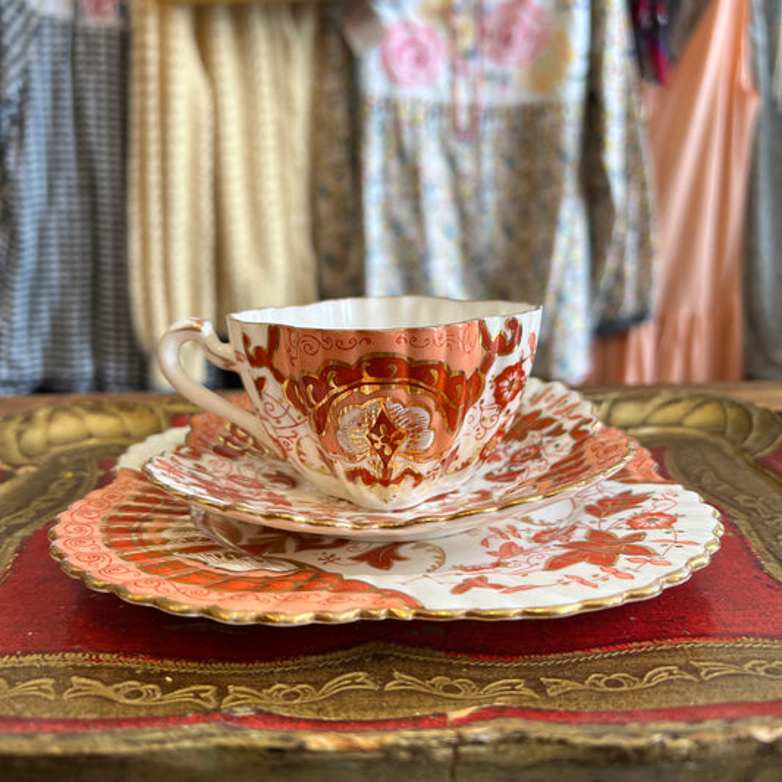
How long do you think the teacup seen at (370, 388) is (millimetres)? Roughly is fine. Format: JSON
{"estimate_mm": 95}
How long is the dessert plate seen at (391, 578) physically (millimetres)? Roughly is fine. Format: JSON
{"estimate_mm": 163}
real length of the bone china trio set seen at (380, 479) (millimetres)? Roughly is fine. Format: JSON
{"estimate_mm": 172}
